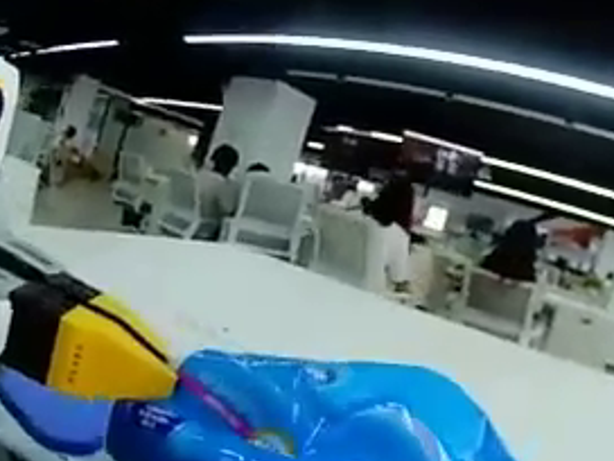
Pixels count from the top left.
(1) Camera-to-bag at (305, 450) range (metres)?
Solution: 0.15 metres.
(2) Out of point (174, 218) and point (231, 87), which is closer in?
Solution: Point (174, 218).
(3) Tell me how far into the scene point (100, 175) sits, measured from the camera. Answer in metres.
Solution: 5.09 metres.
